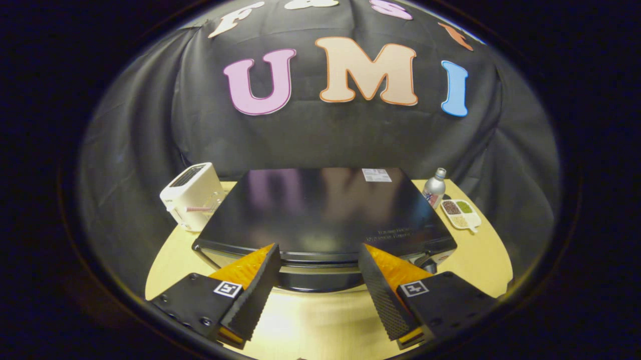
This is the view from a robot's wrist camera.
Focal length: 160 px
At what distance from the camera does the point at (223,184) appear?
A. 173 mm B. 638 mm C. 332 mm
B.
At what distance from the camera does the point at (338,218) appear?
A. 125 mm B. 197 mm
B.
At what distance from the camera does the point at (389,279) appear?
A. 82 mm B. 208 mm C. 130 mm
A.
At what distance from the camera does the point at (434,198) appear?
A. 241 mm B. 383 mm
B.
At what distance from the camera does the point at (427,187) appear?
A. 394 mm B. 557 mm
A.
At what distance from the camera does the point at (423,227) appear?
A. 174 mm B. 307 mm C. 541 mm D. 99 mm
A.
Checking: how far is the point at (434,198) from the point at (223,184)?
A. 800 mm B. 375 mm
A.
